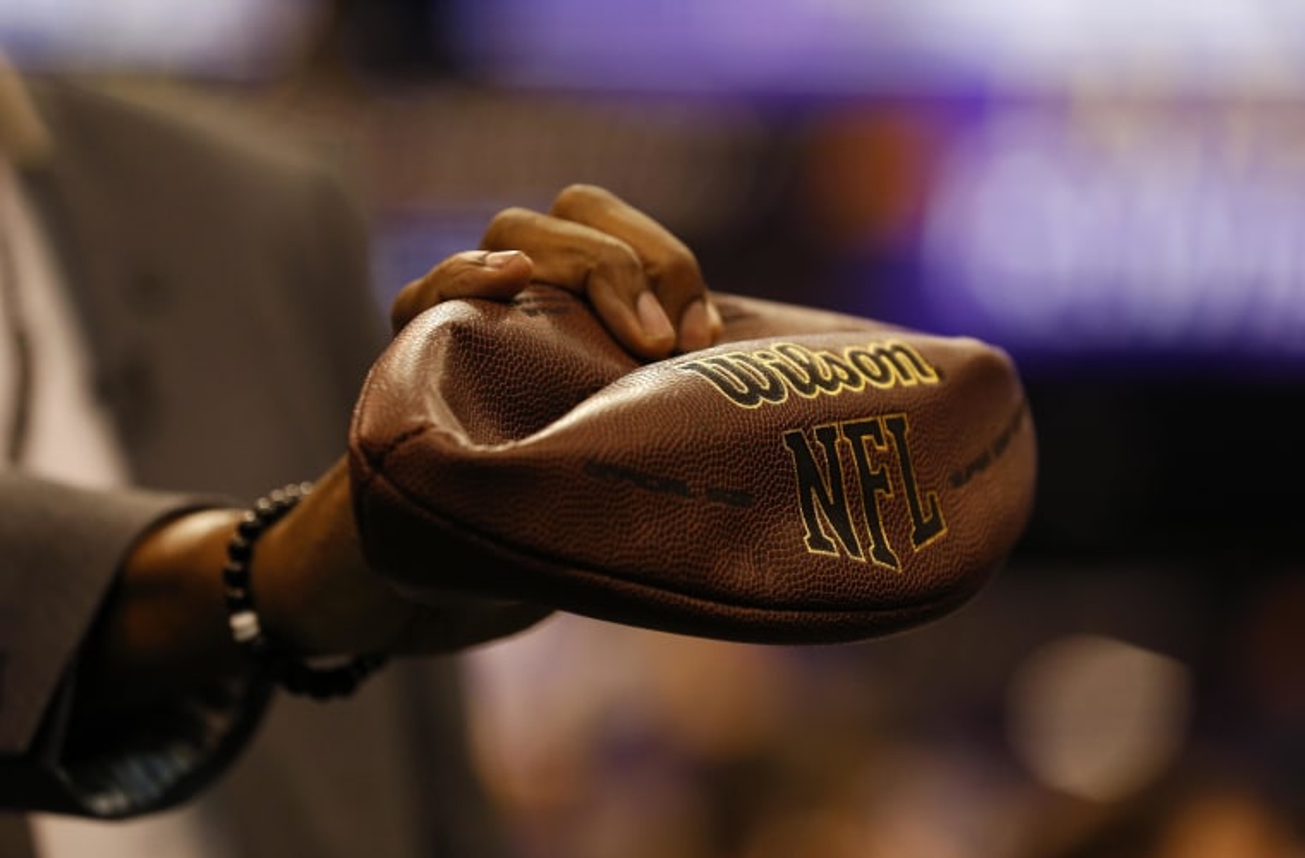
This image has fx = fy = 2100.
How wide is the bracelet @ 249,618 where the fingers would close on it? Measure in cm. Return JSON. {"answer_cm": 7.7}
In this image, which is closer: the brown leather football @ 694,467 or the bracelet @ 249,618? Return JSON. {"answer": "brown leather football"}
